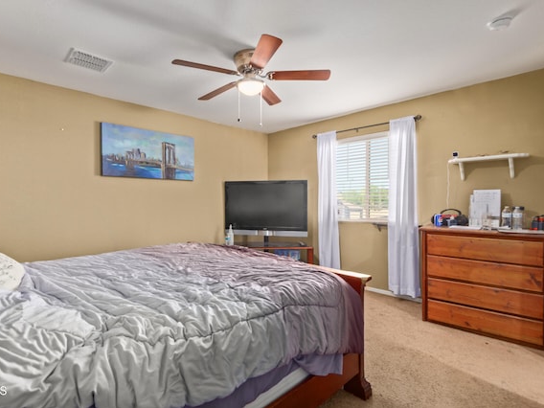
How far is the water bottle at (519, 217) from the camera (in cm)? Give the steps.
Edges: (519, 206), (516, 229)
Physical size ≈ 22.4 cm
Apparent size = √((519 - 516)² + (229 - 206)²) = 23 px
Focal length ≈ 280 px
Depth = focal length × physical size / apparent size = 280 × 22.4 / 23 = 272.7 cm
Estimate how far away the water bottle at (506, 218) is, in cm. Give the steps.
Edges: (507, 205), (505, 228)
Physical size ≈ 21.5 cm
Apparent size = √((507 - 505)² + (228 - 205)²) = 23 px
Depth = focal length × physical size / apparent size = 280 × 21.5 / 23 = 261.7 cm
